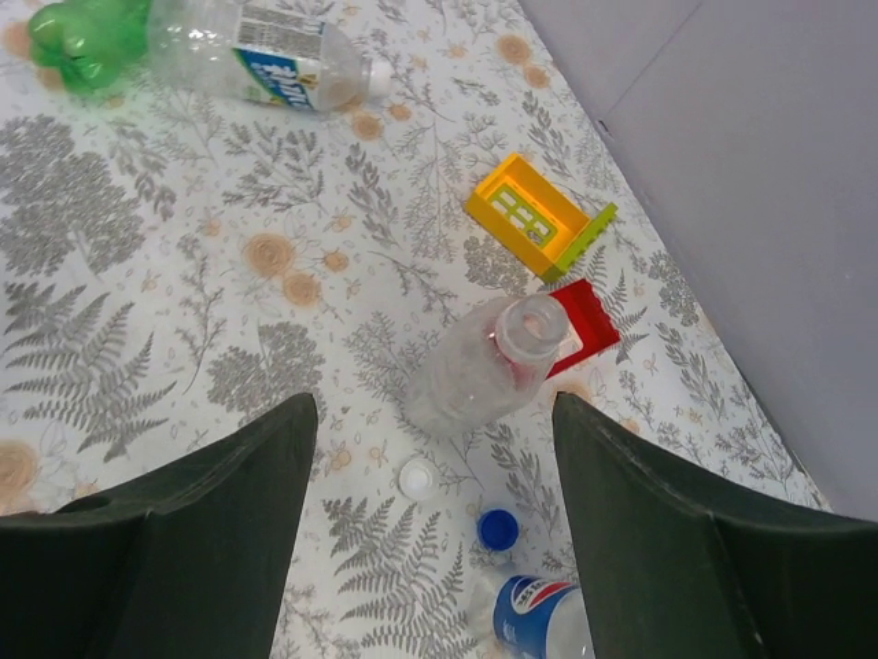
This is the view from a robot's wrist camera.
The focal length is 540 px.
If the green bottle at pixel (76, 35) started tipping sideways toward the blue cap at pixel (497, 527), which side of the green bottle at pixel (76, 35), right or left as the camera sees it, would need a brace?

right

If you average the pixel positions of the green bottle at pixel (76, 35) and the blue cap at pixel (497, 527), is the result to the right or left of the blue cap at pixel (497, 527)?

left

